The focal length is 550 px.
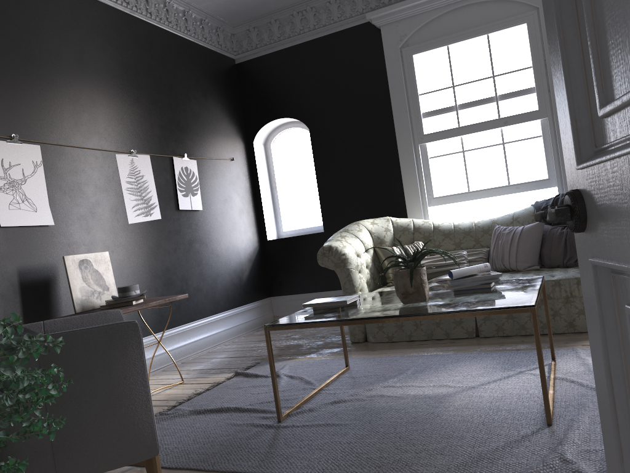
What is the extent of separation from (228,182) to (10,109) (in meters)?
2.88

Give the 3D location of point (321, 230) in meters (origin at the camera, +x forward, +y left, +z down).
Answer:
(7.25, -0.09, -0.23)

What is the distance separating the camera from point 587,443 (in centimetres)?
226

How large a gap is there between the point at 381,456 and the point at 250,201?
5089mm

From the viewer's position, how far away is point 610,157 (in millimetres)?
789

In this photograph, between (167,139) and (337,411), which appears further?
(167,139)

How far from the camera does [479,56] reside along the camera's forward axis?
5.89 meters

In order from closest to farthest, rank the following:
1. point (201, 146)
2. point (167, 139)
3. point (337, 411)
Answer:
point (337, 411)
point (167, 139)
point (201, 146)

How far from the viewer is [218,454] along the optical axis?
275cm

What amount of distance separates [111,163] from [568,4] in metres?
4.72

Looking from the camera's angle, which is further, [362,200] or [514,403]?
[362,200]

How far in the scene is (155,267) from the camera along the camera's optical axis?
17.7 ft

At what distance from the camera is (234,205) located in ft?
22.3

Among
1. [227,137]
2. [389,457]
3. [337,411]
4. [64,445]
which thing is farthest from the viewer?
[227,137]

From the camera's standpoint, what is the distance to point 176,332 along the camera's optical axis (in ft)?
18.1

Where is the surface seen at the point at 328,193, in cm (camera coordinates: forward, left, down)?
(684, -17, -67)

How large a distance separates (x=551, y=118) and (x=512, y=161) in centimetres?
57

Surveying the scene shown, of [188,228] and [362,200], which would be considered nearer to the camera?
[188,228]

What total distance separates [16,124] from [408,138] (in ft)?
12.9

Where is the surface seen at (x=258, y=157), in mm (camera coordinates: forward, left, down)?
(7312, 755, -1206)

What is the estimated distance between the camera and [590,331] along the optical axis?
102 cm

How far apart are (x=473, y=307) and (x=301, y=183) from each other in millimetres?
4938

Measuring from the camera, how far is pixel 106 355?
2.06 metres
